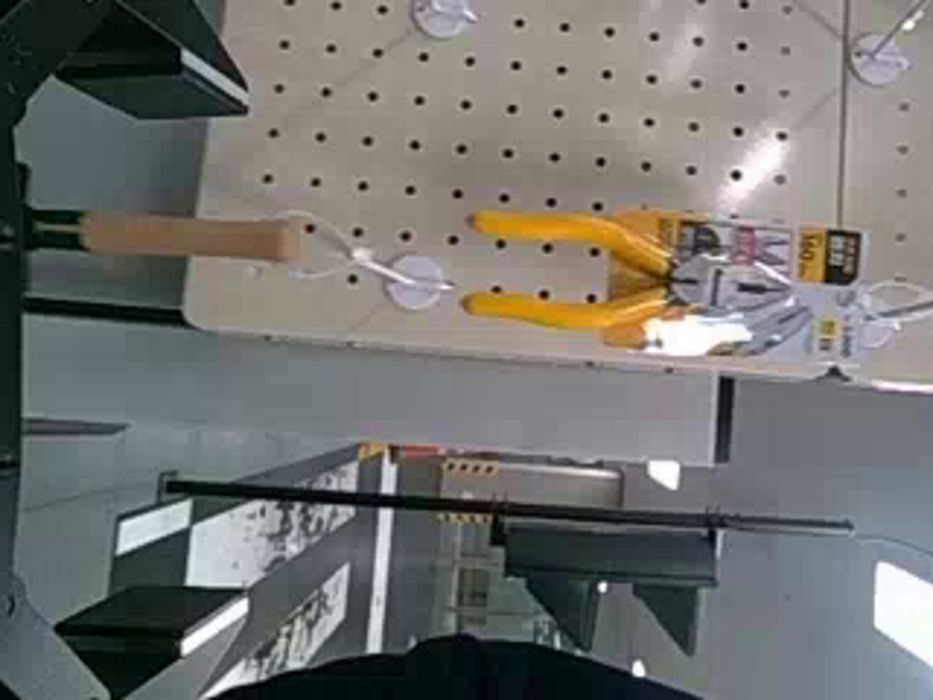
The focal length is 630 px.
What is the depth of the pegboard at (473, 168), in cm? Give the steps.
Actual size ≈ 39.5 cm
Endpoints: (207, 154), (836, 188)
Size in the image = √((836 - 207)² + (188 - 154)²) = 630 px
Depth = focal length × actual size / size in the image = 630 × 39.5 / 630 = 39.5 cm
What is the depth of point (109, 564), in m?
1.799
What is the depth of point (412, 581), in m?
3.906
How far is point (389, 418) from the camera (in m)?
0.409
